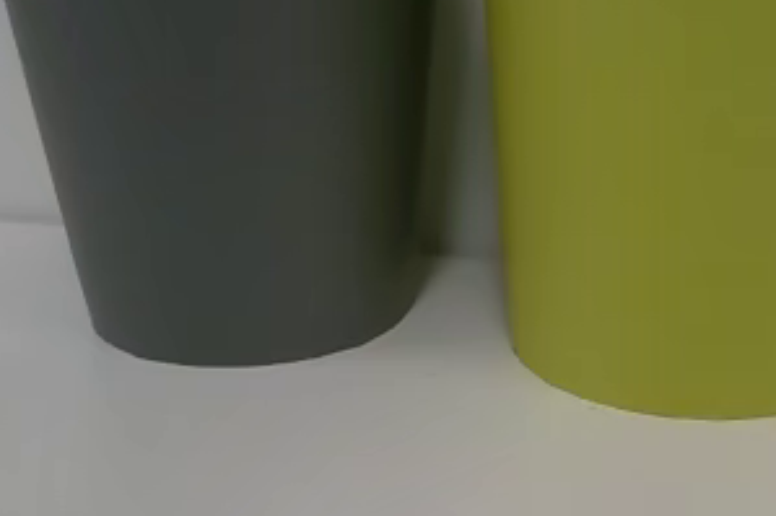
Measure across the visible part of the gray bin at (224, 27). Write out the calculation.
True span ≈ 16.3 cm
Edge pixels: (20, 51), (427, 65)
Span in pixels = sqrt((427 - 20)^2 + (65 - 51)^2) = 407 px
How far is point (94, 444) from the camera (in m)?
0.38
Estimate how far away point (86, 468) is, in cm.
36.5
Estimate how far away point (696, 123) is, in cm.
34.6
